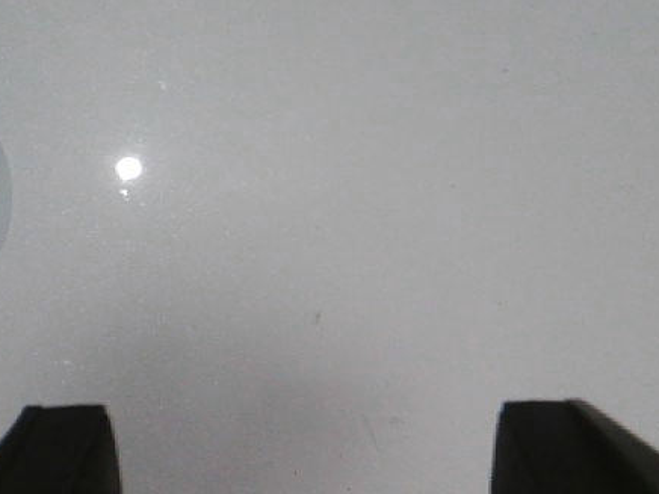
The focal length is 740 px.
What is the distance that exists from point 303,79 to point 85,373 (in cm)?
20.4

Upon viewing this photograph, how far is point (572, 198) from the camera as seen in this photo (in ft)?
1.34

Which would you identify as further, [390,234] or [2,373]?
[390,234]

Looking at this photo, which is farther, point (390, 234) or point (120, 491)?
point (390, 234)

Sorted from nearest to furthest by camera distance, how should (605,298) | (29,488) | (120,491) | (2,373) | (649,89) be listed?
(29,488), (120,491), (2,373), (605,298), (649,89)

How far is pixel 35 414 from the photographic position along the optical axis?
105mm

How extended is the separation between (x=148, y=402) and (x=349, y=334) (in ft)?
0.34

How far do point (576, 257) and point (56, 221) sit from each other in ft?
0.89

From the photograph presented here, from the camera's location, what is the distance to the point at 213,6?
0.45 m

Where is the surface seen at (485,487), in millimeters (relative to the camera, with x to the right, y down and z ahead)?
(71, 109, 342)

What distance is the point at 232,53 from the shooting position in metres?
0.43

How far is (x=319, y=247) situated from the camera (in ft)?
1.27

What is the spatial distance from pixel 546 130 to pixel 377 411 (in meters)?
0.19

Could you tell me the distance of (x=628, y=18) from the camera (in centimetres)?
46.4

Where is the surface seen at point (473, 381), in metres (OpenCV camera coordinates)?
(0.069, 0.065, 0.363)

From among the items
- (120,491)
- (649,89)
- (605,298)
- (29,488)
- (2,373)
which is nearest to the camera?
(29,488)

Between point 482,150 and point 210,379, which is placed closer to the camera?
point 210,379

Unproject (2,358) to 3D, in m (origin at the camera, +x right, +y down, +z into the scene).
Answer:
(-0.157, 0.054, 0.351)

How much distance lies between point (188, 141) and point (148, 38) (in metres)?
0.07

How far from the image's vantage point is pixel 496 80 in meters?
0.44

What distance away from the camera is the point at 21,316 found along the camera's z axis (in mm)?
360

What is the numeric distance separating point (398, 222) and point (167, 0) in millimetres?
198

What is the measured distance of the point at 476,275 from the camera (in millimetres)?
386
